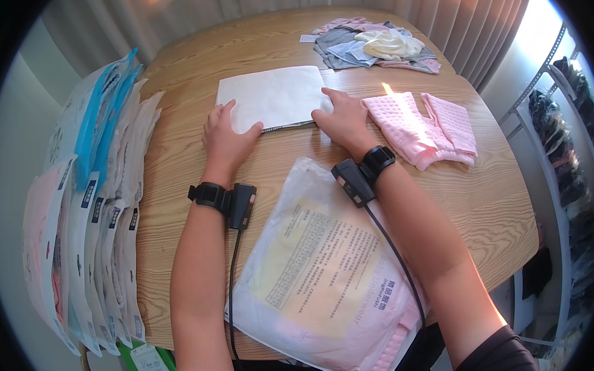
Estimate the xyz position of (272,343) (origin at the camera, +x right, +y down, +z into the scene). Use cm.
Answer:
(-3.5, 22.1, 22.8)

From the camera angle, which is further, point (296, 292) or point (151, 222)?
point (151, 222)

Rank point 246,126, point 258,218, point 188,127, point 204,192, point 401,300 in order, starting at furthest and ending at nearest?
point 188,127 > point 246,126 > point 258,218 > point 204,192 > point 401,300

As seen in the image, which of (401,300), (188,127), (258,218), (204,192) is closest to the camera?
(401,300)

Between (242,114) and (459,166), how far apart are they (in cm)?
46.7

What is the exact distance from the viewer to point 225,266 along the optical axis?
29.2cm

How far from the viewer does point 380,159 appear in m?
0.276

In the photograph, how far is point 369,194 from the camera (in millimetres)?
273

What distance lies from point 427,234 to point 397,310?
11.4 centimetres

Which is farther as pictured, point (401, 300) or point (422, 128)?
point (422, 128)

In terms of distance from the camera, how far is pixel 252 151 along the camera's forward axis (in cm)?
37.6

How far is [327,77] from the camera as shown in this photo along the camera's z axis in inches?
17.62

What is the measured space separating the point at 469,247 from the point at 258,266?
0.374 meters

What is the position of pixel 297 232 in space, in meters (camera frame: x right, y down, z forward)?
(0.000, 0.070, 0.304)

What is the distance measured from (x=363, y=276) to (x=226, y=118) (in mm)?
341

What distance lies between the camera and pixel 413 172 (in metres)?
0.335

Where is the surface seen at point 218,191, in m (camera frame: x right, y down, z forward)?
(-0.117, 0.008, 0.293)

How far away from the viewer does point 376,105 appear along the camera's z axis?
0.369m

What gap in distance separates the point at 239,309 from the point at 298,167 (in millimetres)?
239

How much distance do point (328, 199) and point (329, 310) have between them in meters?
0.164

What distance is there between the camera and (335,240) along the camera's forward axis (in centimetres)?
27.9

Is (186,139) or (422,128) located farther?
(186,139)

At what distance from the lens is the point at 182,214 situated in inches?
13.39
